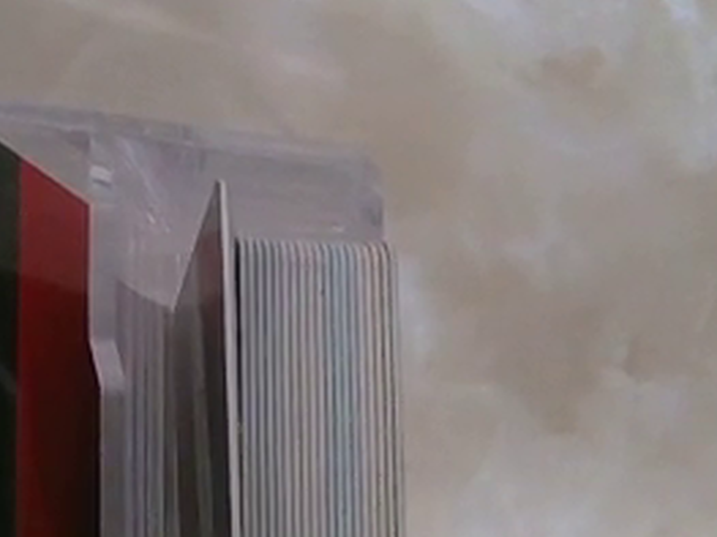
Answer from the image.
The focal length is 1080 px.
- Is it more than 8.1 centimeters from the camera to the spot at pixel (481, 355)?
- Yes.
- What's the range from the camera to the spot at pixel (235, 44)?
- Approximately 17.4 centimeters.
- how much further back is the spot at pixel (614, 216) compared to the spot at pixel (126, 151)
- Approximately 3.3 centimeters.
- Which is the more distant of the spot at pixel (113, 96) and the spot at pixel (535, 113)?
- The spot at pixel (535, 113).
- Check whether the distance from the camera to the spot at pixel (224, 459) is below 6 centimeters.
- No.
